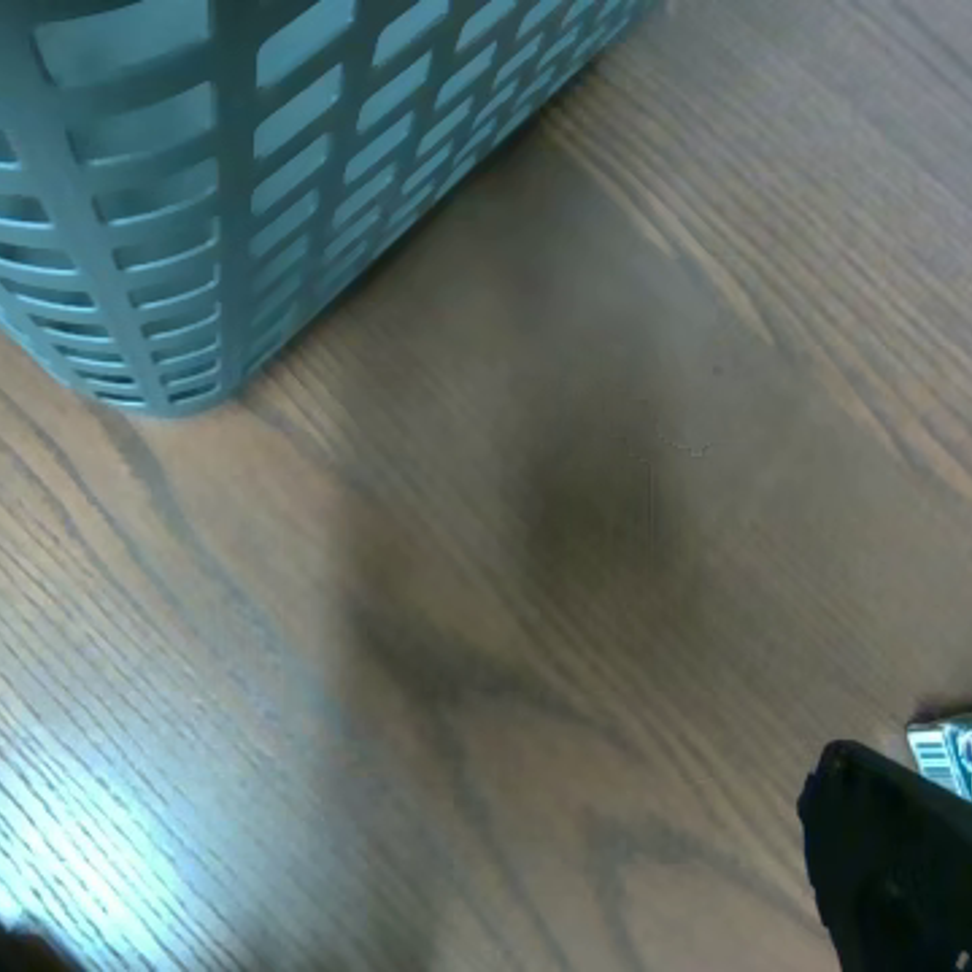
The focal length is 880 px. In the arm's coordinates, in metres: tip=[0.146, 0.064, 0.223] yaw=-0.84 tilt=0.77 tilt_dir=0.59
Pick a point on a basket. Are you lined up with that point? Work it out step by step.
Basket: at (147, 163)
Where the gripper would land if it went straight down: (284, 774)
Gap right in the image ≈ -0.037 m
Gap up in the image ≈ 0.107 m
Image right, in the arm's axes = (cos(yaw), sin(yaw)) = (cos(-0.84), sin(-0.84)) = (0.667, -0.745)
Image up, in the arm's axes = (-sin(yaw), cos(yaw)) = (0.745, 0.667)
Move = gap right · image right + gap up · image up = -0.037 · (0.667, -0.745) + 0.107 · (0.745, 0.667) = (0.055, 0.099) m
New position = tip + move = (0.146, 0.064) + (0.055, 0.099) = (0.201, 0.163) m
Length of the move = √(0.055² + 0.099²) = 0.113 m
Lined up (within 0.02 m)? 0.113 ≥ 0.02, so no
